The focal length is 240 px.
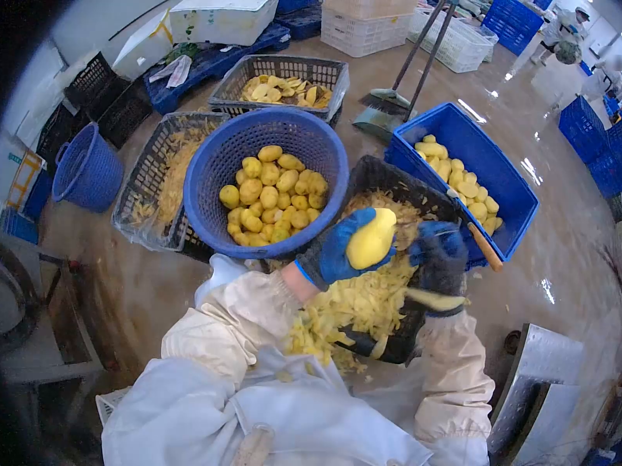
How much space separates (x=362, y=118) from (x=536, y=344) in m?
1.322

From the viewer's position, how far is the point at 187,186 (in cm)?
58.7

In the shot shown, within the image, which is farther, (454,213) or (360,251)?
(454,213)

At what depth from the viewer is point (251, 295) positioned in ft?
1.026

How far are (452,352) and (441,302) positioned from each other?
0.083 meters

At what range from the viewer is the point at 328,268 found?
342 millimetres

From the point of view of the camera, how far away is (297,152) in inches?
32.11

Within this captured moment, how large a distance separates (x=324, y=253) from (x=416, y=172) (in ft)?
1.913

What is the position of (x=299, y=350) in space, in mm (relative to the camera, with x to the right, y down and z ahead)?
(-32, 270, 508)

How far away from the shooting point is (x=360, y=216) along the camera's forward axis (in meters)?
0.351

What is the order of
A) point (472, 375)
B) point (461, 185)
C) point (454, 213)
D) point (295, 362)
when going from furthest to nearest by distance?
point (461, 185), point (454, 213), point (295, 362), point (472, 375)

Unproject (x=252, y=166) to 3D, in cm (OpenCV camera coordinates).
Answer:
(-19.6, -21.8, 75.5)

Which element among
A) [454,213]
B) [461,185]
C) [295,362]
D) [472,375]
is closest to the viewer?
[472,375]

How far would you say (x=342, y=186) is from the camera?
589 millimetres

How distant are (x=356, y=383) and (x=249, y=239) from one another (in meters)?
0.658

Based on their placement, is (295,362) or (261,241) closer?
(295,362)

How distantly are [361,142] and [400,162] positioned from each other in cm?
30.8

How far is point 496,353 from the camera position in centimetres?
82.8

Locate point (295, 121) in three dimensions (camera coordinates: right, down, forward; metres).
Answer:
(-0.055, -0.341, 0.680)

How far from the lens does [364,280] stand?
27.27 inches

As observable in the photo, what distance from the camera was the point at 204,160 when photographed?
64.5 cm

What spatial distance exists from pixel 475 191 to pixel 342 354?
35.75 inches

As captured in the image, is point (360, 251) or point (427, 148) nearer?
point (360, 251)
